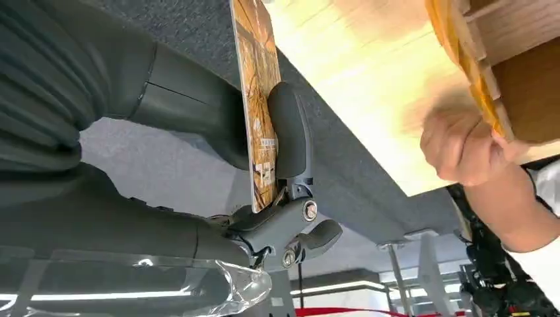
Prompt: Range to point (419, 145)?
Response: About 402 millimetres

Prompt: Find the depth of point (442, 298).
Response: About 2649 millimetres

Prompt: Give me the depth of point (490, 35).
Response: About 174 millimetres

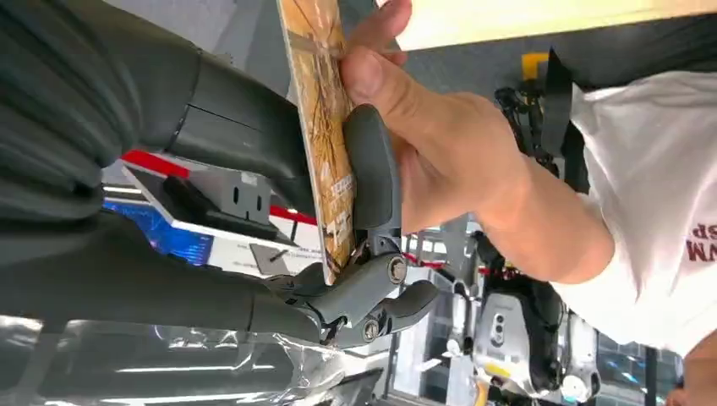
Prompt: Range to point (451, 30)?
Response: About 476 millimetres

